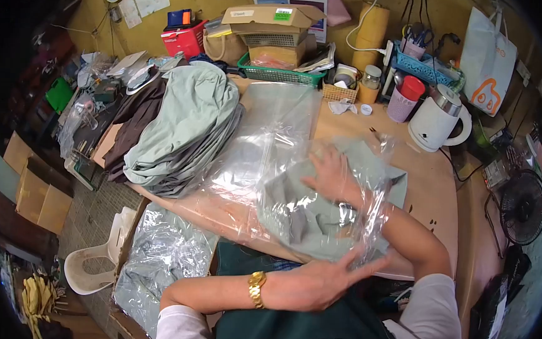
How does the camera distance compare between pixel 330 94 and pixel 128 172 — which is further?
pixel 330 94

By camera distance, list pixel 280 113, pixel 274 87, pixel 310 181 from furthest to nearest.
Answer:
pixel 274 87
pixel 280 113
pixel 310 181

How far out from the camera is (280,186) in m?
0.386

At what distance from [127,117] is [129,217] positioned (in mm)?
584

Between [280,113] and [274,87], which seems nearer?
[280,113]

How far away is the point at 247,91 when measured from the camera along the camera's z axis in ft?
2.203

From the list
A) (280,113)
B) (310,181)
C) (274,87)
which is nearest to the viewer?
(310,181)

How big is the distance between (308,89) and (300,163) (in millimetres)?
319

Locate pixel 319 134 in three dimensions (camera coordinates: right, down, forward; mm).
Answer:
(142, -103, 550)

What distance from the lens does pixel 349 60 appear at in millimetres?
671

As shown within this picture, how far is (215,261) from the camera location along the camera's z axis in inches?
20.02

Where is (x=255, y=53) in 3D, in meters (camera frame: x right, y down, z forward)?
(-0.063, -0.441, 0.635)

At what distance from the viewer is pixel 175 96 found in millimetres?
512

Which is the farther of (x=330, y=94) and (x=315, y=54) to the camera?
(x=315, y=54)

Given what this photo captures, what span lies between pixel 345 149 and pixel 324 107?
25.8 centimetres

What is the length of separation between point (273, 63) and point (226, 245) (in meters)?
0.624

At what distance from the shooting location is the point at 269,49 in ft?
1.959

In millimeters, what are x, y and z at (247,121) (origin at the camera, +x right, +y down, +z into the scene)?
(-74, -150, 582)

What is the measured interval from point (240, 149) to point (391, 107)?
52.7cm

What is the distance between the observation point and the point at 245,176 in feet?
1.580

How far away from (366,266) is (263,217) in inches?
7.37

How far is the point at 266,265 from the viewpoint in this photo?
1.410 ft

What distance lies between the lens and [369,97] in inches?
23.41
